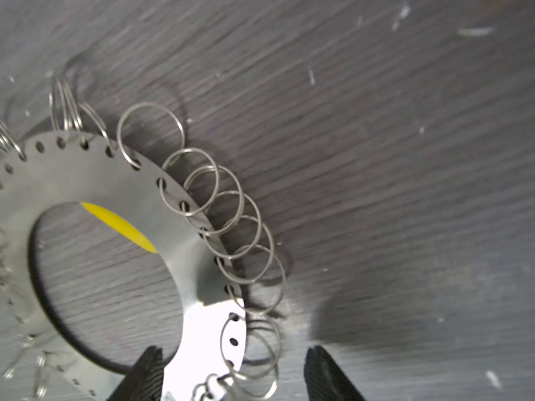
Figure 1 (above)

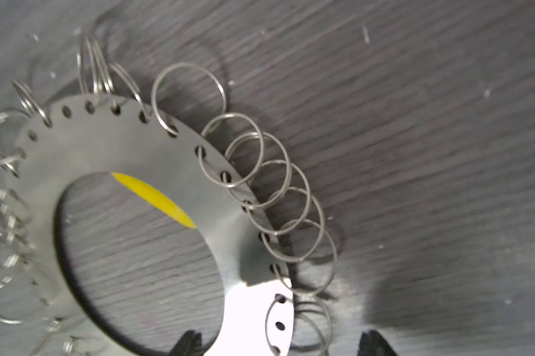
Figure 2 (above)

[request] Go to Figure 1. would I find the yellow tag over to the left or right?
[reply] left
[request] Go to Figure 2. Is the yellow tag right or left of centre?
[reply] left
